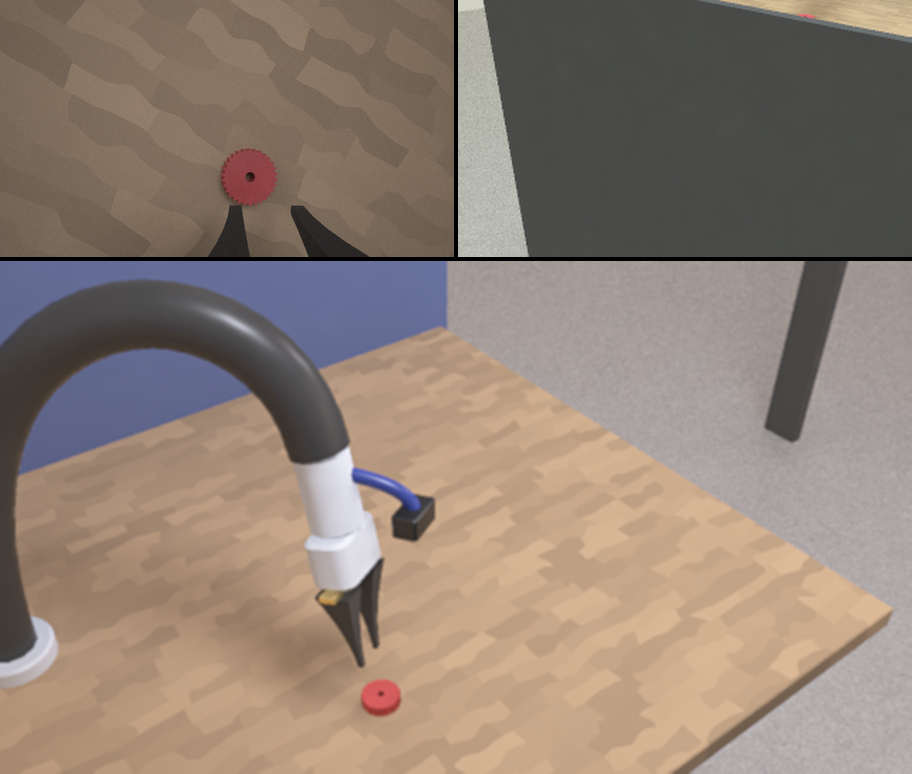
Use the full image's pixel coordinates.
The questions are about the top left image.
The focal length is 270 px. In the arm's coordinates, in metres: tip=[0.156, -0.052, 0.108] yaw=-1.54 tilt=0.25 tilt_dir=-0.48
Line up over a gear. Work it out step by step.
Gear: pixel (256, 181)
Where the gripper would land: (247, 192)
Offset right in the picture ≈ 0.006 m
Offset up in the picture ≈ 0.008 m
Picture right, in the arm's axes = (cos(yaw), sin(yaw)) = (cos(-1.54), sin(-1.54)) = (0.031, -1.000)
Picture up, in the arm's axes = (-sin(yaw), cos(yaw)) = (1.000, 0.031)
Move = offset right × picture right + offset up × picture up = 0.006 × (0.031, -1.000) + 0.008 × (1.000, 0.031) = (0.008, -0.006) m
Goal = tip + move = (0.156, -0.052) + (0.008, -0.006) = (0.164, -0.058) m
Distance to move = √(0.008² + (-0.006)²) = 0.010 m
Lined up before the move (within 0.02 m)? 0.010 < 0.02, so yes
